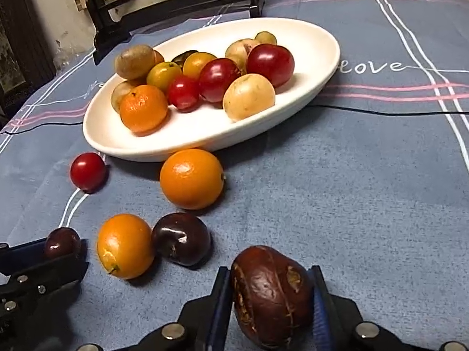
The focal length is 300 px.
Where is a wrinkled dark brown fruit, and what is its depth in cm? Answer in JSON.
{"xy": [271, 305], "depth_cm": 9.4}
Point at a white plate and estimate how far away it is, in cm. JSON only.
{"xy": [199, 137], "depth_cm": 17.3}
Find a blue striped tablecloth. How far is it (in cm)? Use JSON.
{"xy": [444, 200], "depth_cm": 15.3}
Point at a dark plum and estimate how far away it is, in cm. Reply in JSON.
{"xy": [182, 238], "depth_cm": 14.3}
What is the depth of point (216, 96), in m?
0.23
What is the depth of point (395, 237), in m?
0.15
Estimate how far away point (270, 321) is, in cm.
9.3
